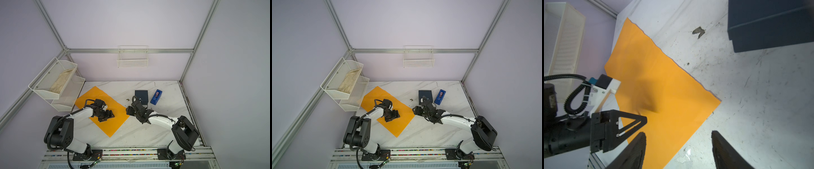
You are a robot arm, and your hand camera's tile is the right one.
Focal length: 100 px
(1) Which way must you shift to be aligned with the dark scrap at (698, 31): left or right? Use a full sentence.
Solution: The lateral correction needed for the dark scrap at (698, 31) is to the right.
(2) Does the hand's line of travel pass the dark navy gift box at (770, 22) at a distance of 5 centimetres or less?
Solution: No
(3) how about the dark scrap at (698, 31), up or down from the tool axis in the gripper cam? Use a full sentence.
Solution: Going by the hand-eye camera, the hand must shift toward the dark scrap at (698, 31) up.
